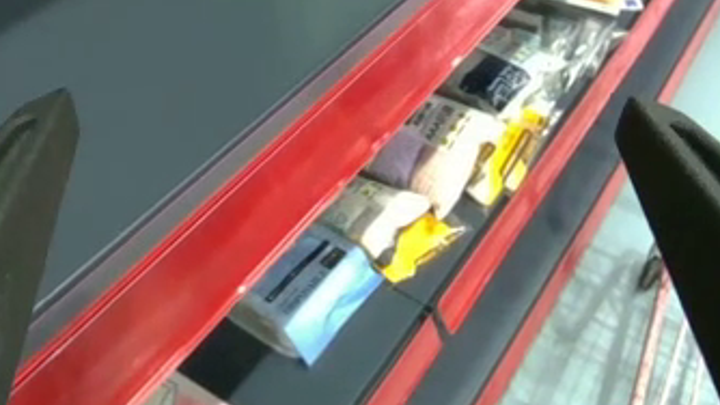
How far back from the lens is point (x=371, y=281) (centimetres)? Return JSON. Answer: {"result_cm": 71.7}
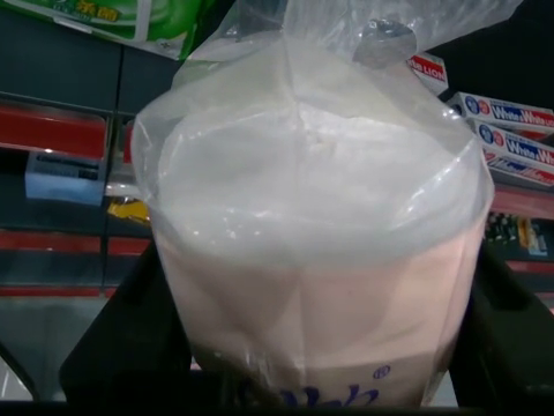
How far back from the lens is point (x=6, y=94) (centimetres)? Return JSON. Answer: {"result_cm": 30.0}
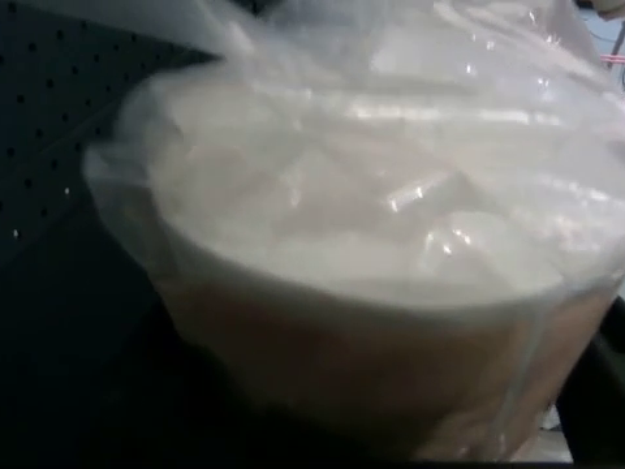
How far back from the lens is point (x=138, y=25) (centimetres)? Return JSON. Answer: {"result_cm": 40.0}
